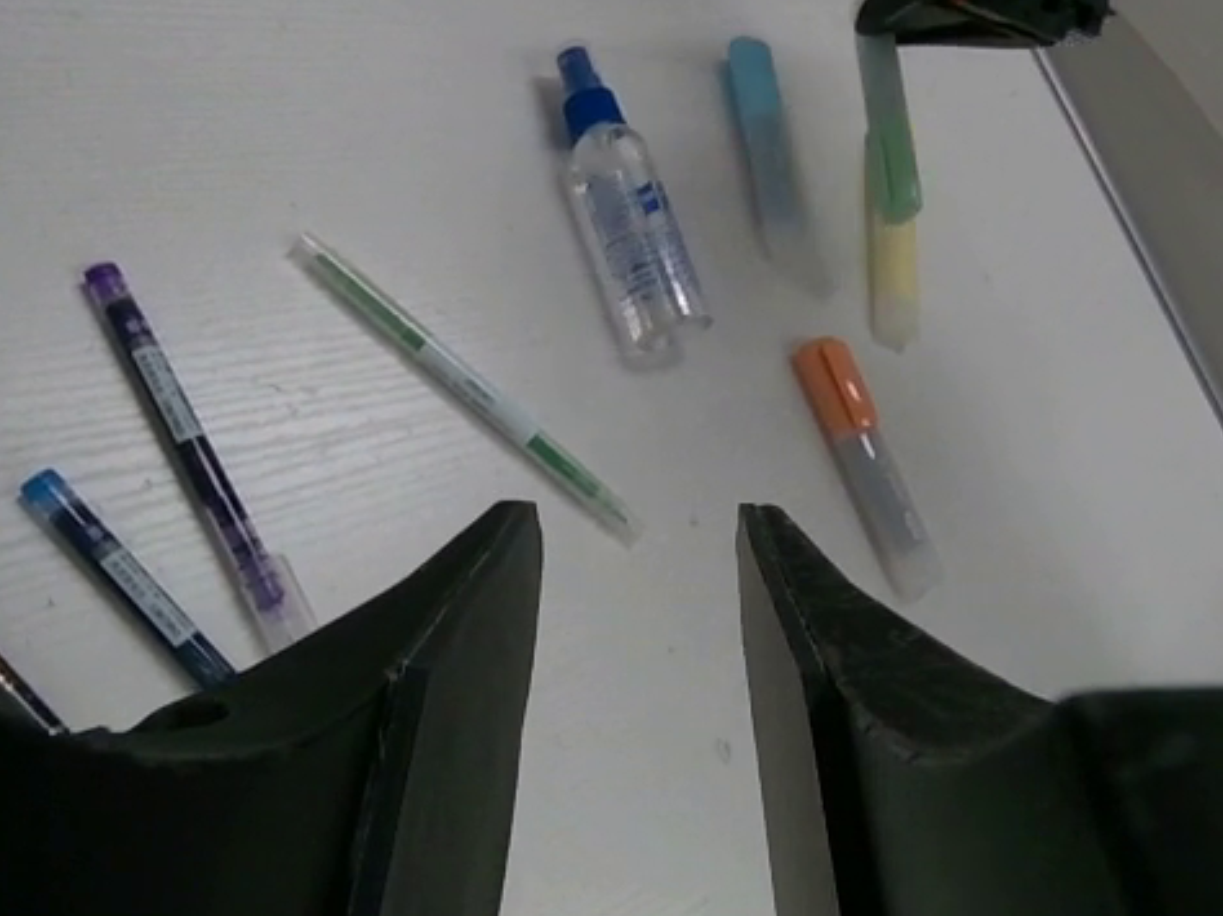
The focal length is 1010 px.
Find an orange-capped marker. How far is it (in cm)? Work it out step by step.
Location: (863, 463)
Endpoints: (811, 338), (925, 589)
Size in pixels = √((925 − 811)² + (589 − 338)²) = 276 px
Real size ≈ 11.9 cm
Distance from the camera = focal length × real size ÷ size in pixels = 1010 × 11.9 ÷ 276 = 43.5 cm
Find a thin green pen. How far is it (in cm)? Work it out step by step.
Location: (463, 385)
Endpoints: (295, 241), (636, 532)
Size in pixels = √((636 − 295)² + (532 − 241)²) = 448 px
Real size ≈ 15.4 cm
Distance from the camera = focal length × real size ÷ size in pixels = 1010 × 15.4 ÷ 448 = 34.7 cm
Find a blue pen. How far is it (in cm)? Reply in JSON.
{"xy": [114, 566], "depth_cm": 26.3}
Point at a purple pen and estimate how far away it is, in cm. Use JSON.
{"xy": [187, 445], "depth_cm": 28.5}
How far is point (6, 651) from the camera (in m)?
0.248
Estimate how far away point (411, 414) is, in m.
0.334
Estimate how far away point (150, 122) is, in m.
0.320
